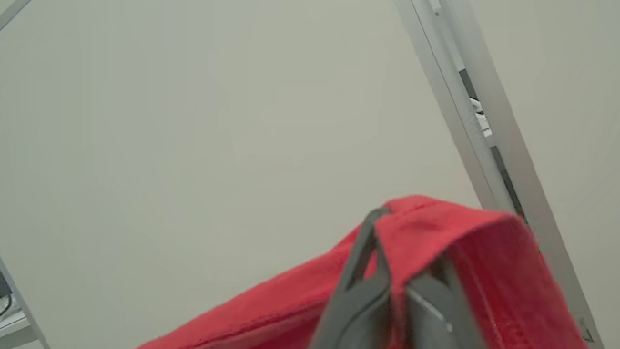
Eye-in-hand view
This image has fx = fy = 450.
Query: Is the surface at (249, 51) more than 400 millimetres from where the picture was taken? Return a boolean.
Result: True
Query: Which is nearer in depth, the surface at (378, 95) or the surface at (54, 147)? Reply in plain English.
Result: Looking at the surface at (378, 95) and the surface at (54, 147), the camera sits closer to the surface at (378, 95).
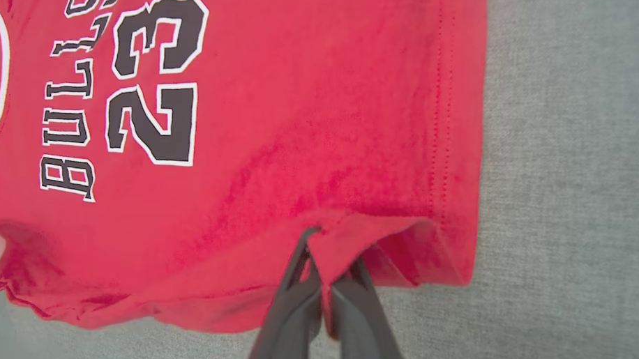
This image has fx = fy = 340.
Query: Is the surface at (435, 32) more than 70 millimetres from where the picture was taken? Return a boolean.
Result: True
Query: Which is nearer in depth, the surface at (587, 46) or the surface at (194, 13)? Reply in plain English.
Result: Looking at the surface at (587, 46) and the surface at (194, 13), the camera sits closer to the surface at (587, 46).
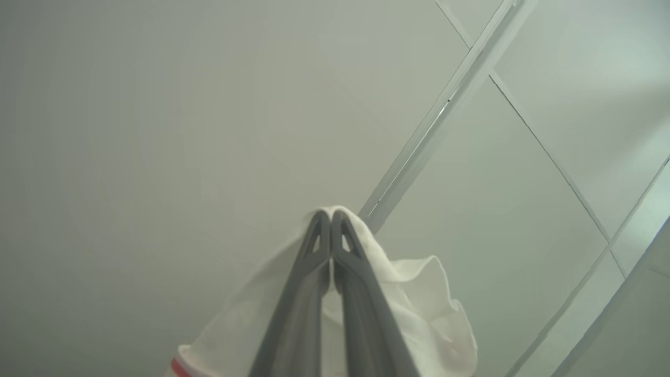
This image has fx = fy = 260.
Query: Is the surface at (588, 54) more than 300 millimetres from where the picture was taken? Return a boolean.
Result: True
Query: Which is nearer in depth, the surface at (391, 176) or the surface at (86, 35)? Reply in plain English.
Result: Looking at the surface at (391, 176) and the surface at (86, 35), the camera sits closer to the surface at (86, 35).
